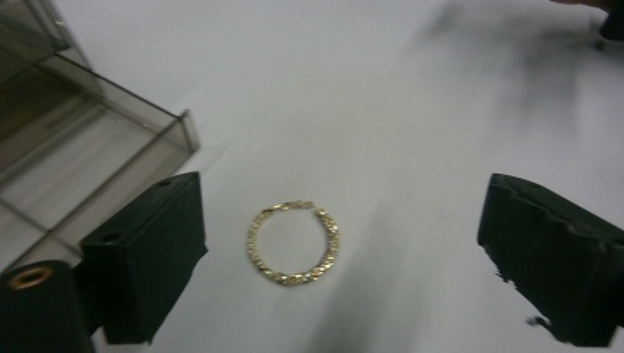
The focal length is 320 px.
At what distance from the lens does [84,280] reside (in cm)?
6.1

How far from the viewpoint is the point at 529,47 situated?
0.27 m

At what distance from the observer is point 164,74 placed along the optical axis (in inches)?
8.71

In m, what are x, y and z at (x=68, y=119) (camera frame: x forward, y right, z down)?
(0.190, -0.146, -0.034)

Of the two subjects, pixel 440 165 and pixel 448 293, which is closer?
pixel 448 293

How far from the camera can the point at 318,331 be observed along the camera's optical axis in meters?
0.14

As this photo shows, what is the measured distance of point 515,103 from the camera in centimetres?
22.8

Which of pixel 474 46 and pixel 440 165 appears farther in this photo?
pixel 474 46

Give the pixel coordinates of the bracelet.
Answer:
[292,243]

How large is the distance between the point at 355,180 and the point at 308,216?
3.6cm

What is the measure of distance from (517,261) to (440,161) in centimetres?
12.4

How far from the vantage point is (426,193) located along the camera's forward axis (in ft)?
0.59

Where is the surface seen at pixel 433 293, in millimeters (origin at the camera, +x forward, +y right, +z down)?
(148, 57, 54)

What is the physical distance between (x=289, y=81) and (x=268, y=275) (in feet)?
0.45

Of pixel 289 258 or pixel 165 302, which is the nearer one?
pixel 165 302

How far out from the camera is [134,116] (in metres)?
0.19

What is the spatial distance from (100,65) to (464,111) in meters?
0.26

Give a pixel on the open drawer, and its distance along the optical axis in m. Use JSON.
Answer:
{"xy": [90, 168], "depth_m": 0.173}

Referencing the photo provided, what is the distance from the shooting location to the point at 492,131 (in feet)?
0.69
